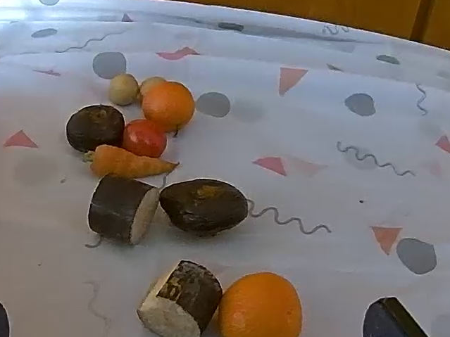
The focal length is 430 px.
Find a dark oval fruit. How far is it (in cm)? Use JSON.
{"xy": [200, 205], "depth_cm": 23.8}
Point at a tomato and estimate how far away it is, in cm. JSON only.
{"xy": [145, 138], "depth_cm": 29.5}
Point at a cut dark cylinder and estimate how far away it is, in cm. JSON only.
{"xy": [122, 208], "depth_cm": 22.4}
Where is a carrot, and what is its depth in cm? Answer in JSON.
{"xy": [110, 160], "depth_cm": 27.6}
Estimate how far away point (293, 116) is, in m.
0.365
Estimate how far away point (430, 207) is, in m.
0.286
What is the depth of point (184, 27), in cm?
46.8
